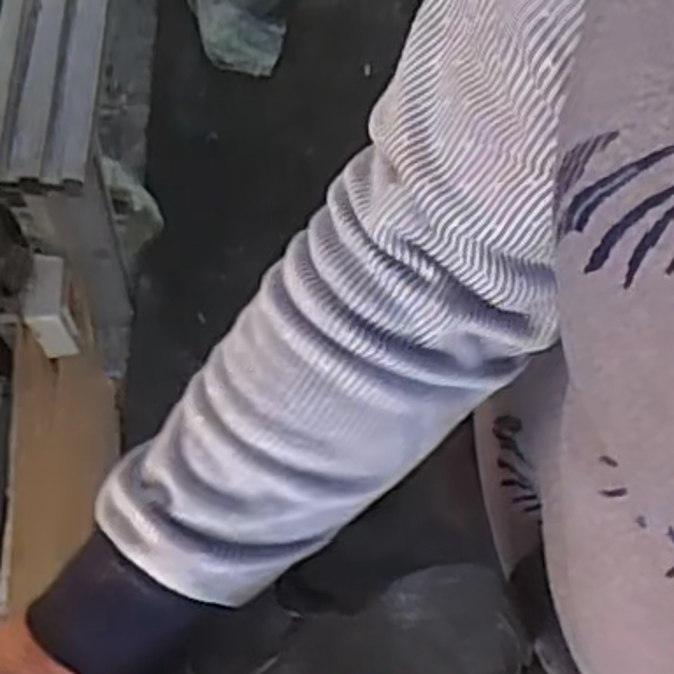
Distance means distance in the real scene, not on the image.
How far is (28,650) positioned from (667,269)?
29.6 centimetres

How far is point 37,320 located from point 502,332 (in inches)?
14.27

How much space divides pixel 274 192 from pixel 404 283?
3.818ft

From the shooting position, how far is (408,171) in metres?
0.37

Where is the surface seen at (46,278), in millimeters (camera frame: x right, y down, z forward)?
(-194, -40, 654)

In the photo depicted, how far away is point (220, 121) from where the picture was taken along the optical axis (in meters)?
1.52

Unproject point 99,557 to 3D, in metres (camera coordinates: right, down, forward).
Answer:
(-0.100, 0.092, 0.421)

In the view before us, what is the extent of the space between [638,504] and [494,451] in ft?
0.70

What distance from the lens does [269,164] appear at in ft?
5.04

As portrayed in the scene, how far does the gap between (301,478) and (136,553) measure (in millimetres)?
74

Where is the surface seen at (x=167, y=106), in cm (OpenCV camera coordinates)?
(-25.7, -34.8, 148.0)

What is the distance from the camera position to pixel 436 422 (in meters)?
0.43

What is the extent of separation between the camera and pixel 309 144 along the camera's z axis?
5.155 ft

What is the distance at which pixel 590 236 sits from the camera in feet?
0.89

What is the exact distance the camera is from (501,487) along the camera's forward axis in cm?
52.3

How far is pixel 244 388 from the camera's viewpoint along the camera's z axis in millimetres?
413

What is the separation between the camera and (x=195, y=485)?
415mm
